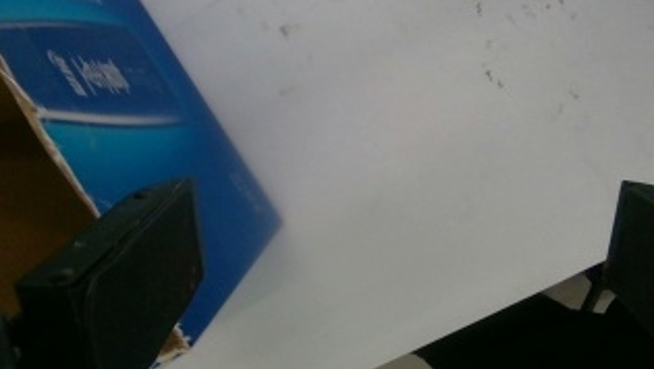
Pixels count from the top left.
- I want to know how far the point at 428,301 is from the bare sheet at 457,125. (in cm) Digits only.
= 13.6
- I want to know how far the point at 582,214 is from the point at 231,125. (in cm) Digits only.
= 26.2
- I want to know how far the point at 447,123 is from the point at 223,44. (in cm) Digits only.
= 16.7
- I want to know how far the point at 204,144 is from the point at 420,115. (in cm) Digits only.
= 14.6
